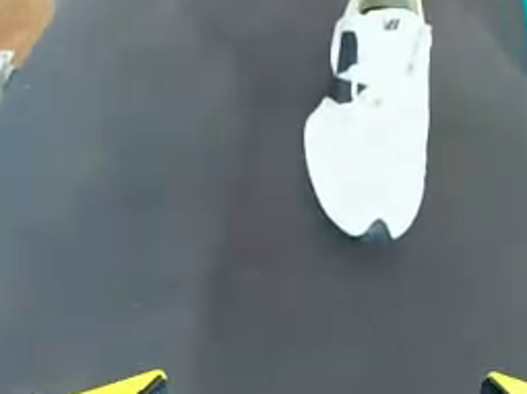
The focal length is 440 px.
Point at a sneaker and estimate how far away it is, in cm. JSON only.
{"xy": [375, 95], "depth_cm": 35.8}
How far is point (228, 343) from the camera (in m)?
0.35
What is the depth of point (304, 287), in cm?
37.4
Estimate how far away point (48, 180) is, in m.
0.37
